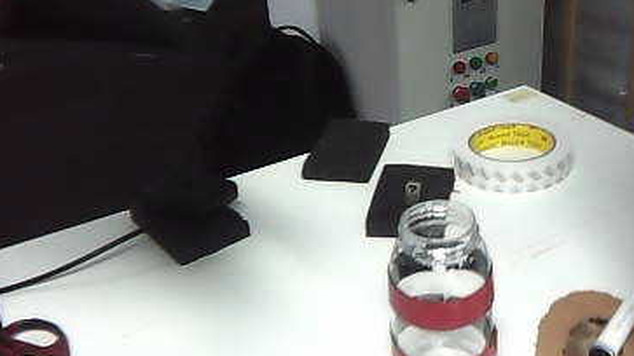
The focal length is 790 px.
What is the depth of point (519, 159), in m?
0.775
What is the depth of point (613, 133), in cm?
81.7
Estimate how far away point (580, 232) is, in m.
0.663
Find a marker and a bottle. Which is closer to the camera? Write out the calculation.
Marker: at (610, 342), depth ≈ 52.8 cm
Bottle: at (442, 330), depth ≈ 45.5 cm
Compare the depths: 45.5 < 52.8
Closer: bottle
